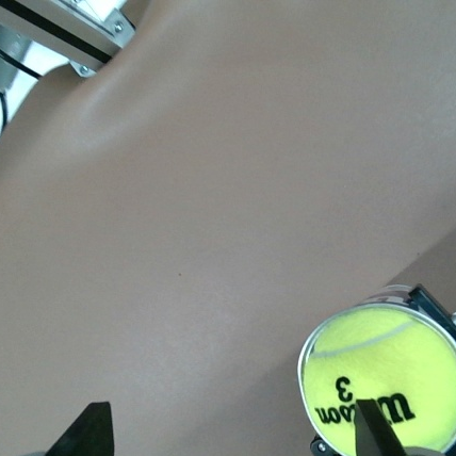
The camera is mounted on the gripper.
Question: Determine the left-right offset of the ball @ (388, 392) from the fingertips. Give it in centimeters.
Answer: right: 6.9 centimeters

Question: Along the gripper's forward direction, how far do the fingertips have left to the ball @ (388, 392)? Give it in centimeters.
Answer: 2.2 centimeters

